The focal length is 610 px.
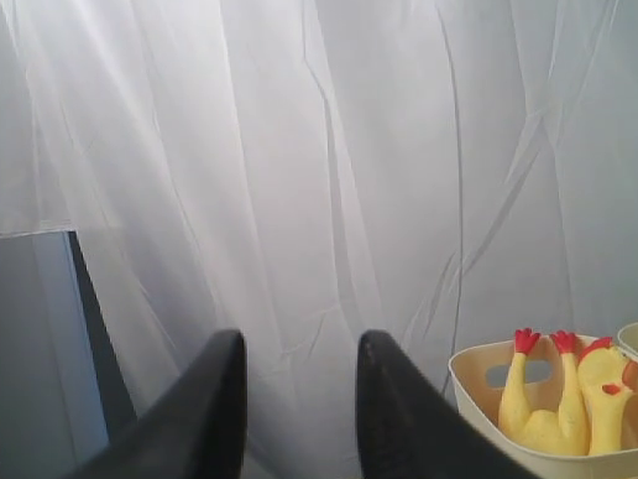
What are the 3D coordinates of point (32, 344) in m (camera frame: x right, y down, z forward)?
(-0.512, 0.187, 1.089)

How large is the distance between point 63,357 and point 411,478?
113.3 cm

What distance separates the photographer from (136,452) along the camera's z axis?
76 millimetres

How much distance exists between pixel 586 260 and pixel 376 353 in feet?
2.617

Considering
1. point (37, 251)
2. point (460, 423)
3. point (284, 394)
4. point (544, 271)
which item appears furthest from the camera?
point (37, 251)

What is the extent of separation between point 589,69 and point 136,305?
70.9 centimetres

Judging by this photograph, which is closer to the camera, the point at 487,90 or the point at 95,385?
the point at 487,90

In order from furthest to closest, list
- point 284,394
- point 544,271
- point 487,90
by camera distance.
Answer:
point 284,394 > point 544,271 > point 487,90

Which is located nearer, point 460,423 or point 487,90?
point 460,423

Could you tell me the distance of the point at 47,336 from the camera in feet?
3.554

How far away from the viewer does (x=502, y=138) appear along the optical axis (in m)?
0.783

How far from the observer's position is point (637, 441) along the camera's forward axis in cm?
62.0

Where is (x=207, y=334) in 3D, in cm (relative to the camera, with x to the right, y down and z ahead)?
(-16.7, 14.2, 91.1)

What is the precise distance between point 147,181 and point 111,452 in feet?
2.629

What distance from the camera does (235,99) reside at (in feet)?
2.588

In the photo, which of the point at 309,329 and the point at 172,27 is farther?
the point at 309,329

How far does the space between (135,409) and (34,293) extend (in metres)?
0.278

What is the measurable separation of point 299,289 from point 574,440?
0.385 m

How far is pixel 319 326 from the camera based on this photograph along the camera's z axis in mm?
868

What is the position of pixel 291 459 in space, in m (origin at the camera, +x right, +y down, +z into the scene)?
(-0.043, 0.335, 0.950)

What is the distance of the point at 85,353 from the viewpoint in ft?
3.498

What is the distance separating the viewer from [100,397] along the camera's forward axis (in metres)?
1.066

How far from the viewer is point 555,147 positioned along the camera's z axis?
0.785 meters
